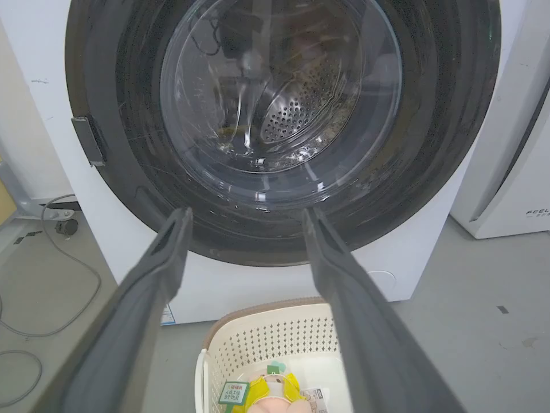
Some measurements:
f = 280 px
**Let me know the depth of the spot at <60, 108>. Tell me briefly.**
Measured from the camera, the spot at <60, 108> is 0.316m away.

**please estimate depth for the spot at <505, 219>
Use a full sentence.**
From where the picture was taken, the spot at <505, 219> is about 0.796m away.

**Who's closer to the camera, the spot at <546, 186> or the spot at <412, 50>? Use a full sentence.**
Comparing the spot at <546, 186> with the spot at <412, 50>, the nearer to the camera is the spot at <412, 50>.

